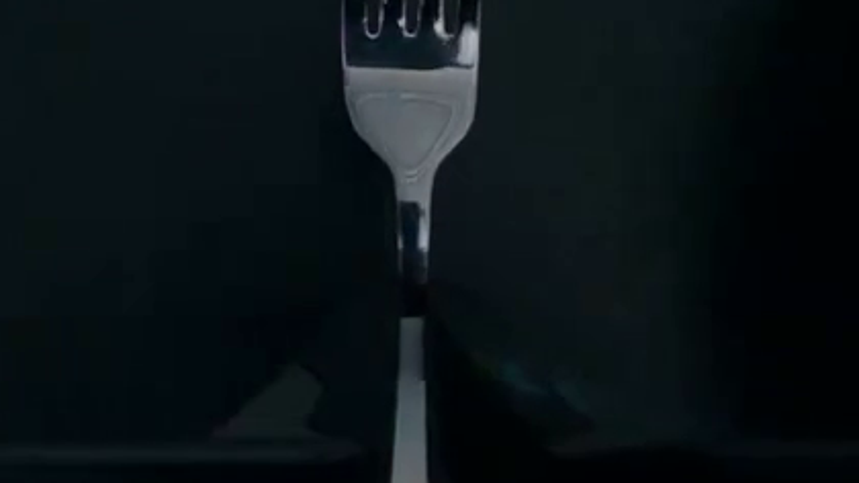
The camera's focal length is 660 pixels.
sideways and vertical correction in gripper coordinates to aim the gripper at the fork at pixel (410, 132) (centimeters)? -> It's 0.2cm to the left and 2.9cm up in the gripper's frame.
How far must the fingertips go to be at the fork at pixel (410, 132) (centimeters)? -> 3.0cm, roughly.
